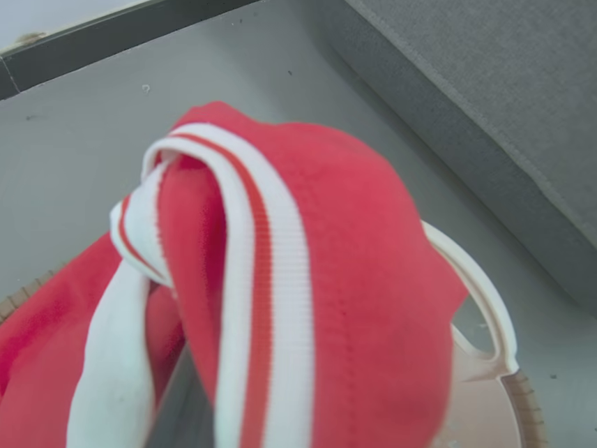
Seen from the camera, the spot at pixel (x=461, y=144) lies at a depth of three hundred fifty-two millimetres.
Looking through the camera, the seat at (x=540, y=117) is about two hundred seventy-seven millimetres away.
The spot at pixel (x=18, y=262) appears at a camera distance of two hundred fifty-two millimetres.
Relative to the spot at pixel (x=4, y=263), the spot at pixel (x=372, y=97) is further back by one hundred ninety-nine millimetres.
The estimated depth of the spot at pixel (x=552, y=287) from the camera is four hundred thirty millimetres.
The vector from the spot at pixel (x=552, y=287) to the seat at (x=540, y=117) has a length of two hundred forty-five millimetres.
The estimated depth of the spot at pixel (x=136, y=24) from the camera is three hundred fifty-eight millimetres.
